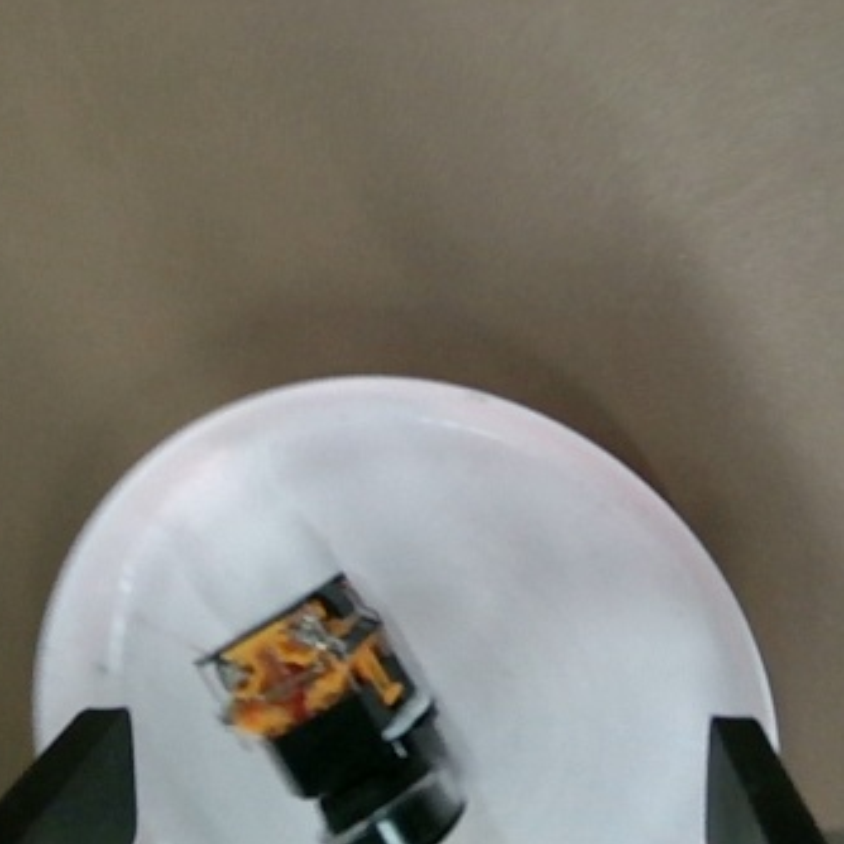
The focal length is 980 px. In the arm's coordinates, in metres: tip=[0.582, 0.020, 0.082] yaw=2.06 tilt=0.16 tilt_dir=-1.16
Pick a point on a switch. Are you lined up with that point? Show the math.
Switch: pixel (334, 723)
Spot straight below the gripper: (496, 593)
Error right in the picture ~ -0.034 m
Error up in the picture ~ -0.024 m
Picture right, in the arm's axes = (cos(yaw), sin(yaw)) = (cos(2.06), sin(2.06)) = (-0.470, 0.883)
Picture up, in the arm's axes = (-sin(yaw), cos(yaw)) = (-0.883, -0.470)
Move = error right * picture right + error up * picture up = -0.034 * (-0.470, 0.883) + (-0.024) * (-0.883, -0.470) = (0.037, -0.019) m
New position = tip + move = (0.582, 0.020) + (0.037, -0.019) = (0.619, 0.001) m
Length of the move = sqrt(0.037**2 + (-0.019)**2) = 0.042 m
Lined up (within 0.02 m)? 0.042 >= 0.02, so no
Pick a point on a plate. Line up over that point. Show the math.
Plate: pixel (539, 531)
Spot straight below the gripper: (496, 593)
Error right in the picture ~ 0.011 m
Error up in the picture ~ 0.017 m
Picture right, in the arm's axes = (cos(yaw), sin(yaw)) = (cos(2.06), sin(2.06)) = (-0.470, 0.883)
Picture up, in the arm's axes = (-sin(yaw), cos(yaw)) = (-0.883, -0.470)
Move = error right * picture right + error up * picture up = 0.011 * (-0.470, 0.883) + 0.017 * (-0.883, -0.470) = (-0.020, 0.002) m
New position = tip + move = (0.582, 0.020) + (-0.020, 0.002) = (0.562, 0.022) m
Length of the move = sqrt((-0.020)**2 + 0.002**2) = 0.02010 m
Lined up to begin with (within 0.02 m)? 0.02010 >= 0.02, so no
